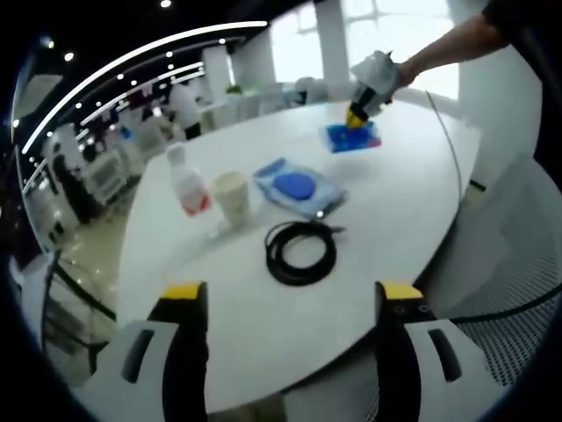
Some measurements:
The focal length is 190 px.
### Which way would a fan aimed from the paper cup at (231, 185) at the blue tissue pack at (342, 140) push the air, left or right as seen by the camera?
right

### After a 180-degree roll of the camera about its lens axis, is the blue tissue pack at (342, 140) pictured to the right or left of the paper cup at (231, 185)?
left

